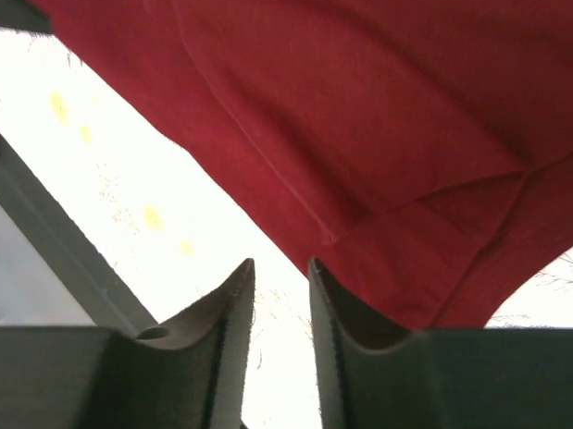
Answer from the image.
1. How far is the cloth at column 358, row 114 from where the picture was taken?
0.194 m
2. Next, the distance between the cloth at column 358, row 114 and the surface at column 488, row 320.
0.132 m
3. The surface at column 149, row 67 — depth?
0.255 m
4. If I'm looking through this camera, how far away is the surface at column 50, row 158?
0.384 m
